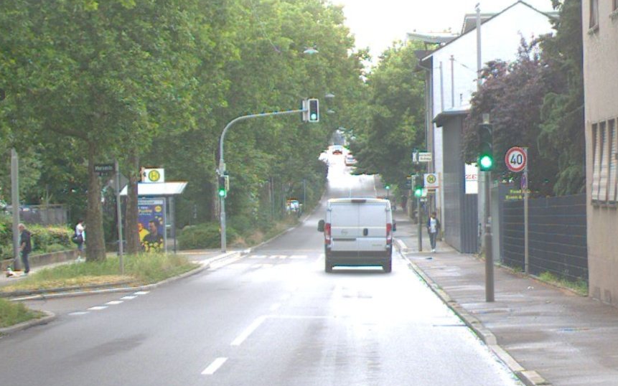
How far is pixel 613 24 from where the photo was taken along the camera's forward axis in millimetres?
43612

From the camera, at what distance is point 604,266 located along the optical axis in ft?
154

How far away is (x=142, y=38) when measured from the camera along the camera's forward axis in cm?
6031

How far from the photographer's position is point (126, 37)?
59.7 meters

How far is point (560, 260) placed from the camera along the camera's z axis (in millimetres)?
58451

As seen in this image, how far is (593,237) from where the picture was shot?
49.2 meters

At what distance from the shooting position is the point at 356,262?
73.9 m
